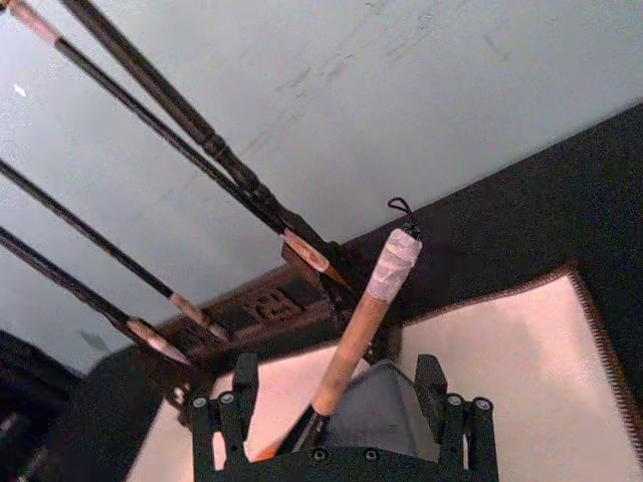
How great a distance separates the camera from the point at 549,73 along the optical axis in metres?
0.314

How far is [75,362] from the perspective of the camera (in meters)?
0.926

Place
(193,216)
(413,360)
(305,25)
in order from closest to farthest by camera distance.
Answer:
(413,360) → (305,25) → (193,216)

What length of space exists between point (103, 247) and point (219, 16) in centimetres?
21.5

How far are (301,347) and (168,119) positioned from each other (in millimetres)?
274

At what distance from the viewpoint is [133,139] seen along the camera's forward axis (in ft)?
1.448

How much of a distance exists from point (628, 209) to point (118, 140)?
48.1 cm

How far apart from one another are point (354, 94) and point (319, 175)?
0.097 meters

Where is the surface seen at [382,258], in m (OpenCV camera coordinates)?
(0.028, 0.008, 0.175)

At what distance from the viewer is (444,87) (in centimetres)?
33.9

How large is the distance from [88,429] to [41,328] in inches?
12.31

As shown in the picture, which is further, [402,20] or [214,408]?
[402,20]

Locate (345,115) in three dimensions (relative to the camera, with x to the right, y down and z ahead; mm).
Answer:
(24, -119, 374)

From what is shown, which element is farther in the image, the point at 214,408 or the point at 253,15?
the point at 253,15

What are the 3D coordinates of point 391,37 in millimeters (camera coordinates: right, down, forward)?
(58, -166, 319)

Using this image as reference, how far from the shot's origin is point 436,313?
303 millimetres

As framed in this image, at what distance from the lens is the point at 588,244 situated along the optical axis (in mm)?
260

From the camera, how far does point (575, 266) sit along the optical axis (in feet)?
0.806

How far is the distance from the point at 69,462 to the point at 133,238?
14.65 inches

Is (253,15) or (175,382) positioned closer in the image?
(253,15)

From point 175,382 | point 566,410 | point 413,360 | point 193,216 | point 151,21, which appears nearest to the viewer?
point 566,410

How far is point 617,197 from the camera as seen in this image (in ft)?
0.877

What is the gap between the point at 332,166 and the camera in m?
0.415
